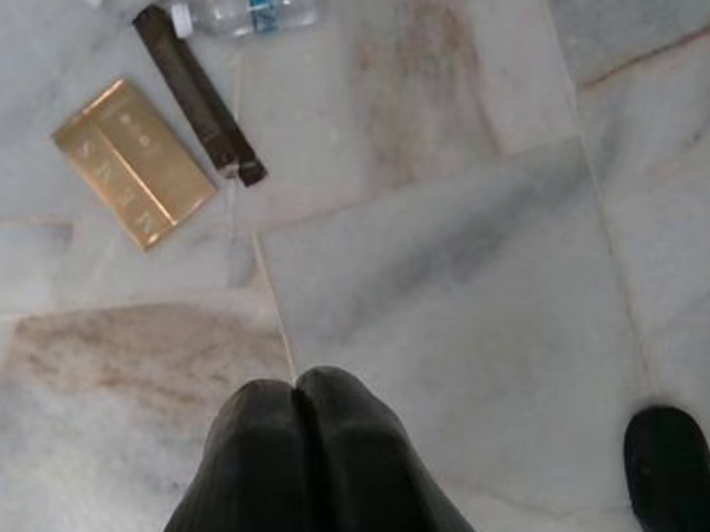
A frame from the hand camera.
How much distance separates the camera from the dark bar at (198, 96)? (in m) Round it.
0.62 meters.
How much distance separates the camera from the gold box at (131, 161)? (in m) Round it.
0.64 meters.
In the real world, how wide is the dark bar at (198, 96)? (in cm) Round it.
My estimate is 4 centimeters.
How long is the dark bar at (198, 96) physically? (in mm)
183 millimeters.
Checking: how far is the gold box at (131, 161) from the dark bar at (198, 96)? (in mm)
Around 86 millimeters.
